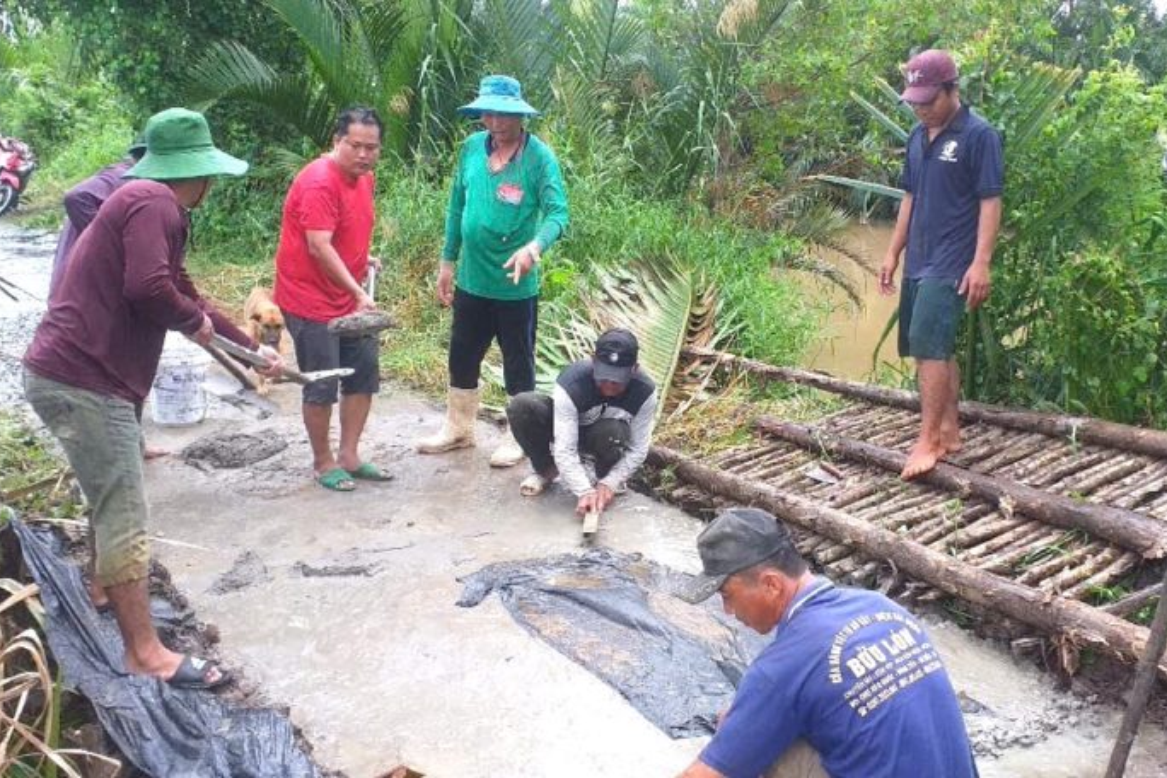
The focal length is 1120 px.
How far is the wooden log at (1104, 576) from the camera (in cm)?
379.0
